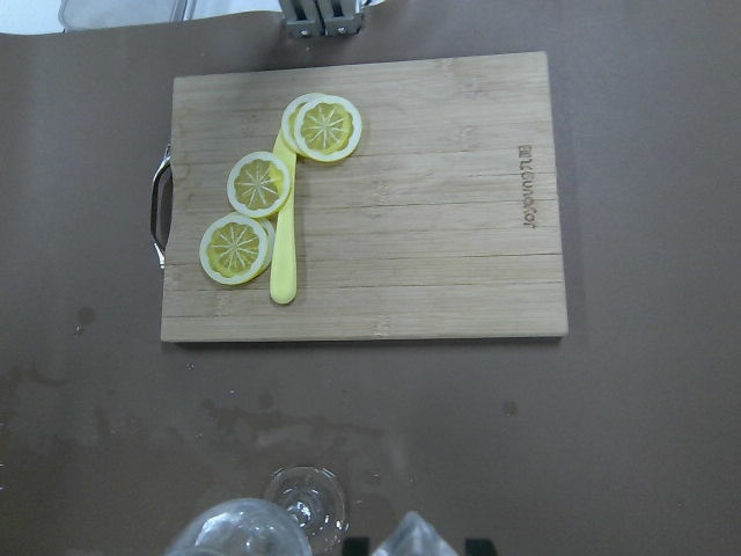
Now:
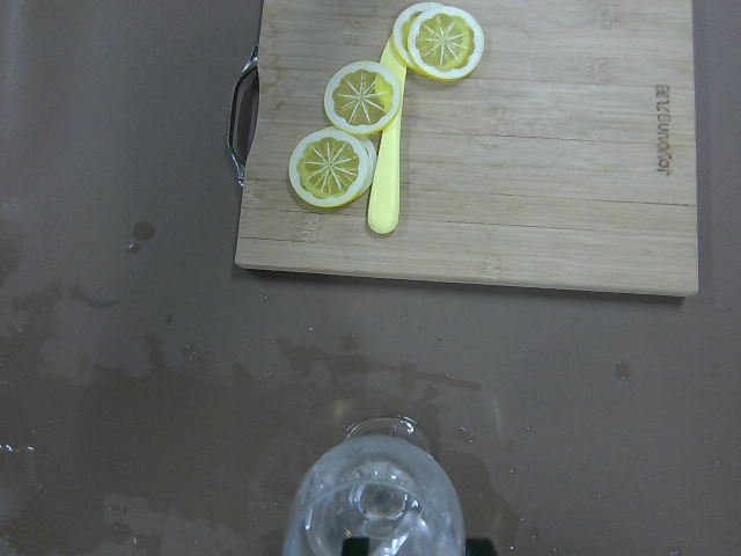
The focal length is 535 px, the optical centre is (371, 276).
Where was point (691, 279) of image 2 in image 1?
[561, 322]
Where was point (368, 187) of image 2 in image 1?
[269, 262]
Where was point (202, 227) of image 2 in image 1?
[135, 308]
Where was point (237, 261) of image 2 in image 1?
[163, 337]
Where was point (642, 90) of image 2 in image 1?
[506, 152]
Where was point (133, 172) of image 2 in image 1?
[75, 264]
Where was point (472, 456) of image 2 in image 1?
[379, 496]
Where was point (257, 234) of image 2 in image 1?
[178, 312]
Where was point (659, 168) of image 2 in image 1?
[525, 222]
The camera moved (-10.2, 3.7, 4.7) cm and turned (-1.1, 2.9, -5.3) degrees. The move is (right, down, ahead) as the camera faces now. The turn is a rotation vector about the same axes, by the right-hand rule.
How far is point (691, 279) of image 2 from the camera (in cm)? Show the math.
In image 1: (561, 322)
Lens distortion: small
Without the rotation = (561, 322) rotated by (1.1, -2.9, 5.3) degrees = (526, 327)
Disparity in x = 526 - 691 = -165 px
Pixels from centre = 526 - 371 = 155 px
Depth = (focal length * move right - pixels from centre * move ahead) / disparity = (535 * (-10.2) - 155 * 4.7) / (-165) = (-5457 - 728.5) / (-165) = -6185.5 / (-165) = 37.5 cm
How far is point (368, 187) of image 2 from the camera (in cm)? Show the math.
In image 1: (269, 262)
Lens distortion: small
Without the rotation = (269, 262) rotated by (1.1, -2.9, 5.3) degrees = (243, 241)
Disparity in x = 243 - 368 = -125 px
Pixels from centre = 243 - 371 = -128 px
Depth = (focal length * move right - pixels from centre * move ahead) / disparity = (535 * (-10.2) - (-128) * 4.7) / (-125) = (-5457 - (-601.6)) / (-125) = -4855.4 / (-125) = 38.8 cm
